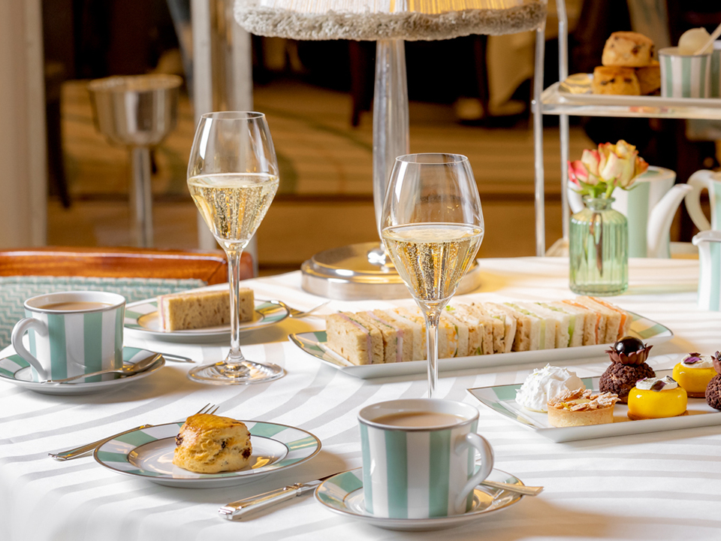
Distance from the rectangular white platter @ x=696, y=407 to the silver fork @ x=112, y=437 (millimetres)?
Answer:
459 millimetres
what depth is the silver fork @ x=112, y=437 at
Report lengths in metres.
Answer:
Roughly 1.390 metres.
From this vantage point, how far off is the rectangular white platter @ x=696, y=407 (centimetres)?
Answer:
Close to 149.9 centimetres.
